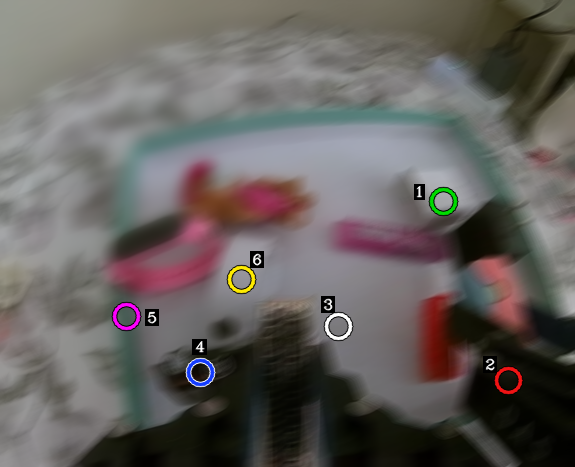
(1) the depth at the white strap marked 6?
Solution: 5.0 in
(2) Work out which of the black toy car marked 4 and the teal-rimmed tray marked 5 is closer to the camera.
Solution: The black toy car
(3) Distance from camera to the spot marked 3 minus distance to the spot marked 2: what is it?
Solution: 4.2 in
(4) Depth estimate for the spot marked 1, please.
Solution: 7.0 in
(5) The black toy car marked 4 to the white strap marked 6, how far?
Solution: 1.8 in
